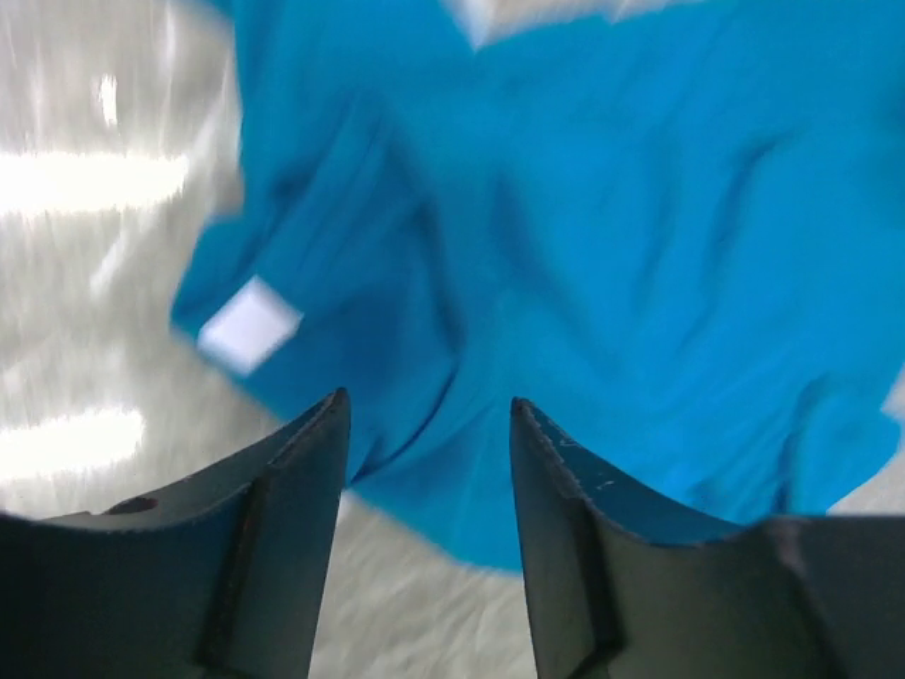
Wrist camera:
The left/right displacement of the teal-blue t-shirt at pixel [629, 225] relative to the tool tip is ten centimetres to the right.
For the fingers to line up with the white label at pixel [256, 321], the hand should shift seven centimetres to the left.
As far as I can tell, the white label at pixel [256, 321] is twenty-one centimetres from the camera.
